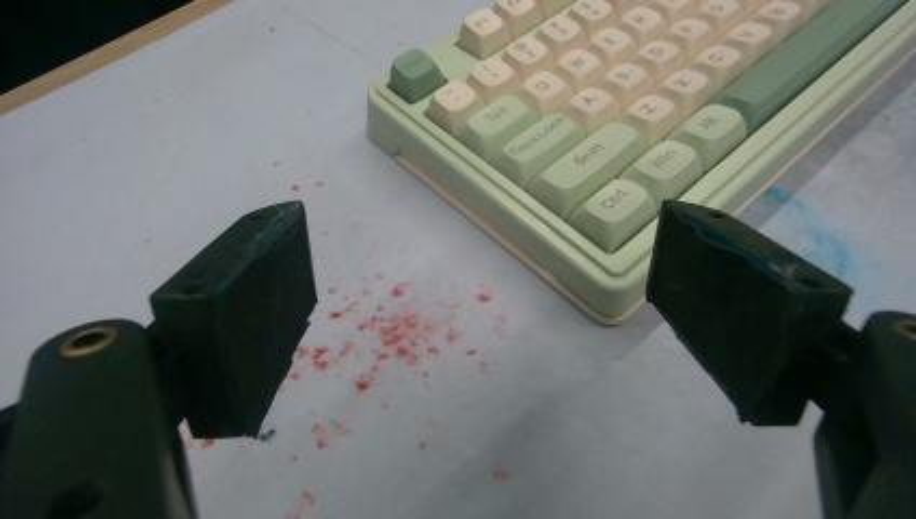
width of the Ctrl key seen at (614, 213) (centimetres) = 2.3
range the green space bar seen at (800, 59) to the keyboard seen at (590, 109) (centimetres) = 7.8
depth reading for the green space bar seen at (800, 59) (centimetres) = 16.7
